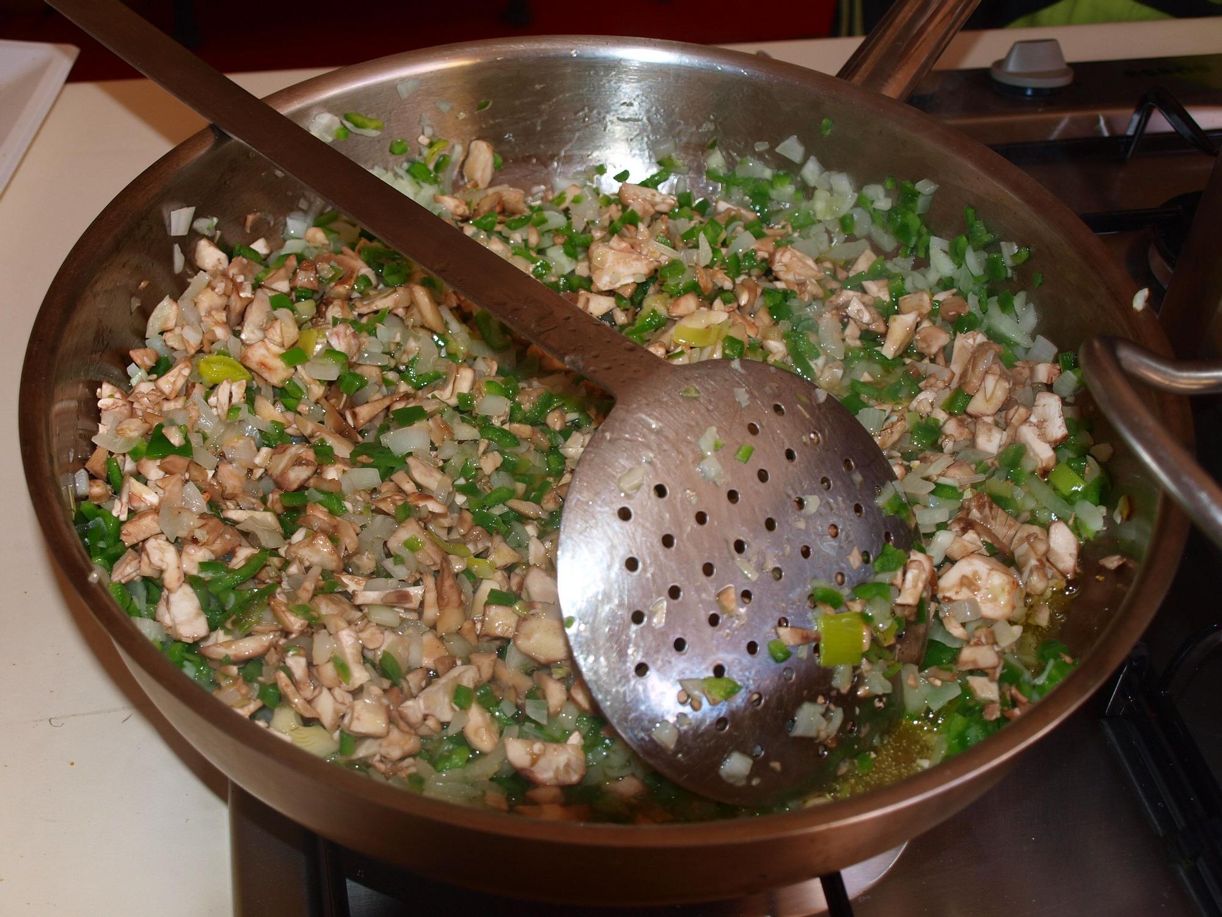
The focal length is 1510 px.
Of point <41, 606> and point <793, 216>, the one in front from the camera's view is point <41, 606>.
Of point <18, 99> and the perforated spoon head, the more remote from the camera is point <18, 99>.
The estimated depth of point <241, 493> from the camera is forty-eight centimetres.
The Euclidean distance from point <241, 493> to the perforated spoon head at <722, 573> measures sixteen centimetres.
